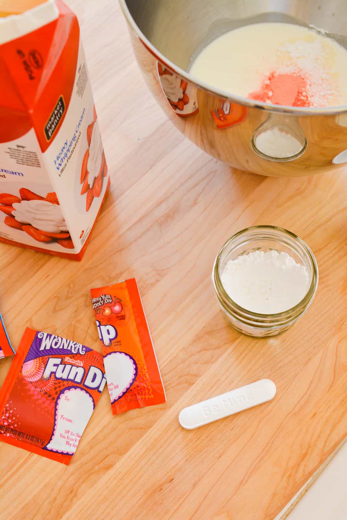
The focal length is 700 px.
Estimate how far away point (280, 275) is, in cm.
46.9
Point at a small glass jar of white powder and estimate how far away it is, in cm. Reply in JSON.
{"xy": [264, 280], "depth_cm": 47.1}
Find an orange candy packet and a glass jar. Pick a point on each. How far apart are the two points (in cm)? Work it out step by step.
Orange candy packet: pixel (127, 348), depth ~ 48.3 cm
Glass jar: pixel (263, 244), depth ~ 49.6 cm
Offset across the image ~ 11.9 cm
Depth offset = 49.6 - 48.3 = 1.3 cm
Distance = sqrt(offset across the image**2 + depth offset**2) = sqrt(11.9**2 + 1.3**2) = 12.0 cm
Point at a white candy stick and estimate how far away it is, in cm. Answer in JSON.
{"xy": [227, 404], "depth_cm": 46.8}
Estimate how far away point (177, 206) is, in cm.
53.1
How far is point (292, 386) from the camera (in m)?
0.474
